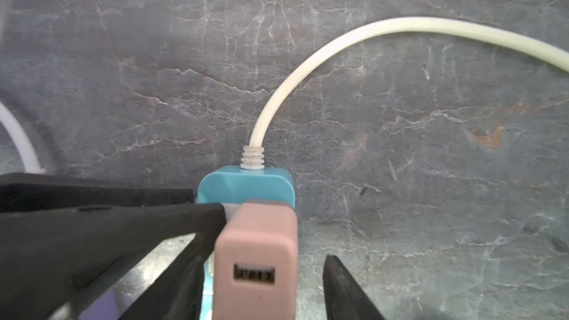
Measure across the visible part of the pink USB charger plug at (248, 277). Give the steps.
True size ≈ 2.5 cm
Edges: (214, 276), (296, 279)
Apparent size = sqrt((296 - 214)^2 + (279 - 276)^2) = 82 px
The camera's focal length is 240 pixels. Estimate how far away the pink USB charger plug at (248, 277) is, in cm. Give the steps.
Depth = focal length * true size / apparent size = 240 * 2.5 / 82 = 7.3 cm
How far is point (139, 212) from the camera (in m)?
0.085
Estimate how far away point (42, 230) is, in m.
0.064
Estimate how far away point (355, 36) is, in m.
0.139
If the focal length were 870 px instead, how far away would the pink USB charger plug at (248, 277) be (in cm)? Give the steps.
Depth = focal length * true size / apparent size = 870 * 2.5 / 82 = 26.5 cm
